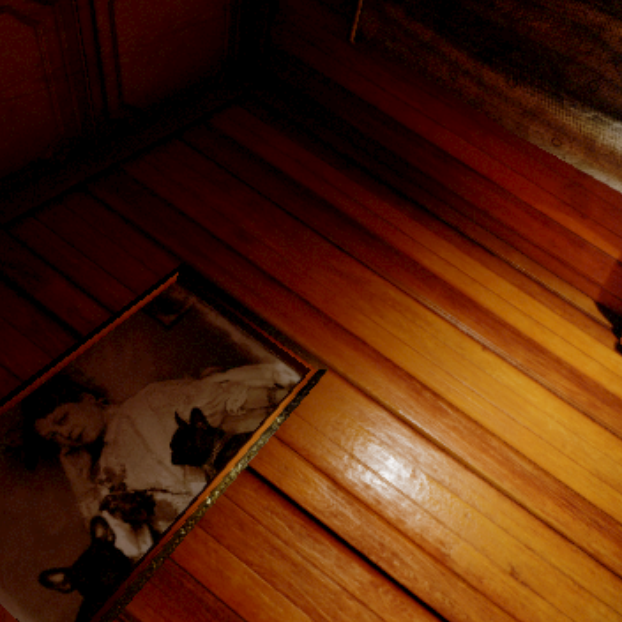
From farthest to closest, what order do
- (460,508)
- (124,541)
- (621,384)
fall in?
(621,384) → (460,508) → (124,541)

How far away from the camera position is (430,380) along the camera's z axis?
6.46ft

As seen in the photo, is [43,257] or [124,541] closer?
[124,541]

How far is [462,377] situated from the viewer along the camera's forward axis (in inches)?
78.6

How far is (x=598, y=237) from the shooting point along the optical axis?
2106 mm

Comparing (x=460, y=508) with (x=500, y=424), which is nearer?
(x=460, y=508)

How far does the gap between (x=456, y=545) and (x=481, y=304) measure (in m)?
0.92

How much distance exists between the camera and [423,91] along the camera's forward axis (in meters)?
2.20

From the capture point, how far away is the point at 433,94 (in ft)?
7.14

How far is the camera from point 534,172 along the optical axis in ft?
6.91

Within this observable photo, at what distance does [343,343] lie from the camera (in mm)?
2003

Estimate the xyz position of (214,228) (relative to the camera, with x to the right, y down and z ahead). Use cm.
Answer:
(-35, -32, 220)

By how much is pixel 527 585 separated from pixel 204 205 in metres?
1.72

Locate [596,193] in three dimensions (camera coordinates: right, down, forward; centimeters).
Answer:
(109, -45, 199)

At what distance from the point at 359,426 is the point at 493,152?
121 centimetres

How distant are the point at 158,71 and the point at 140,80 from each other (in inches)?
3.5

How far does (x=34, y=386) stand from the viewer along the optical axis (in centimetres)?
175

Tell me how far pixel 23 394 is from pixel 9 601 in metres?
0.52

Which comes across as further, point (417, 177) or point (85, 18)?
point (417, 177)

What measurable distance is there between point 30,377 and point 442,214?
1653 millimetres

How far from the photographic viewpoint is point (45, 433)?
1.69 m

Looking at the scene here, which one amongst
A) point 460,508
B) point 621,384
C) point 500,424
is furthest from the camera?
point 621,384

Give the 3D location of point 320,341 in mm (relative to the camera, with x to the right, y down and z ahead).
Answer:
(47, 102, 1993)
